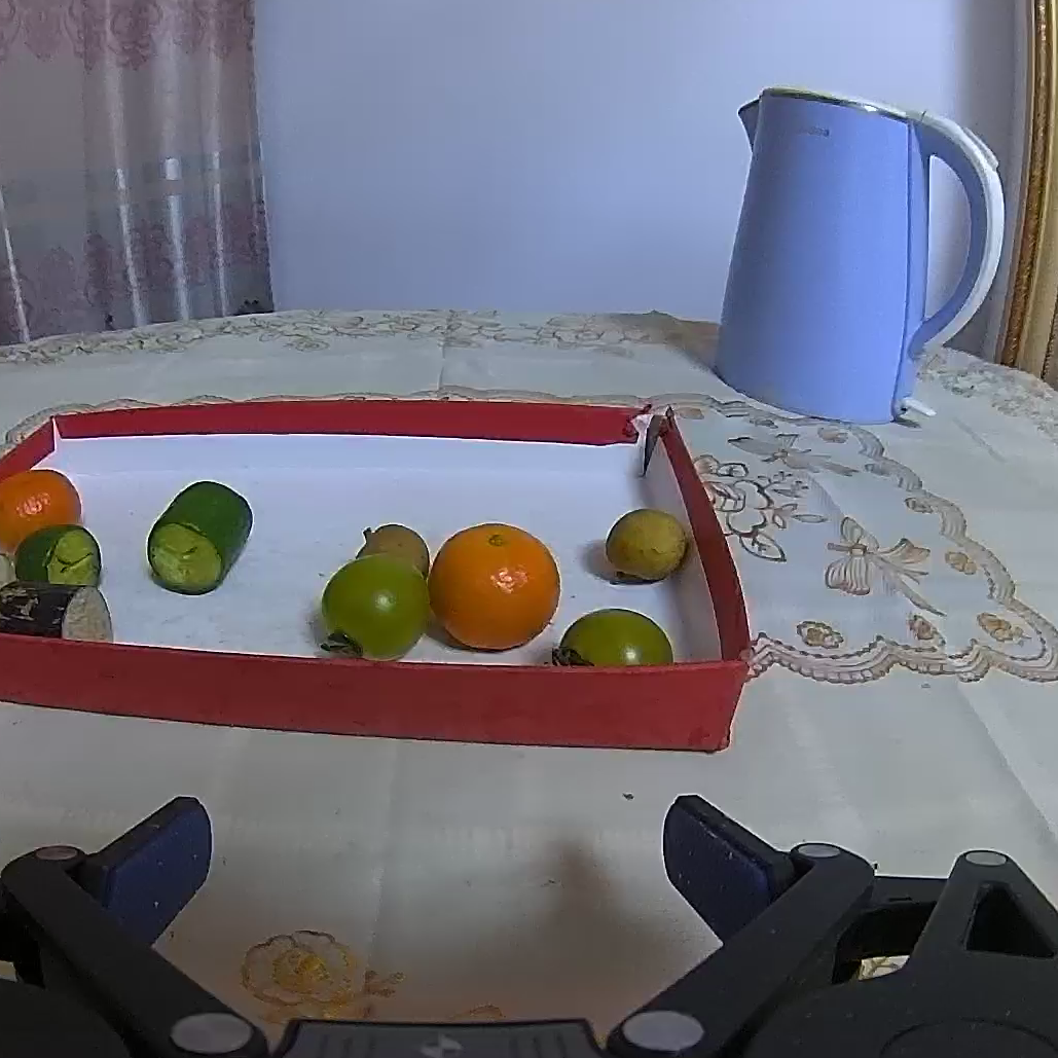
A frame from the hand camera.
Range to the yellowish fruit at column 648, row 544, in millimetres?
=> It's 272 mm away.
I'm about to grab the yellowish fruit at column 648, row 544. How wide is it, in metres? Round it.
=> Probably around 0.03 m.
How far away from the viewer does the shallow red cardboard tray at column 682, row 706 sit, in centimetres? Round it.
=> 21 cm, roughly.
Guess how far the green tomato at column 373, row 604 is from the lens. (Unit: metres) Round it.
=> That's 0.24 m.
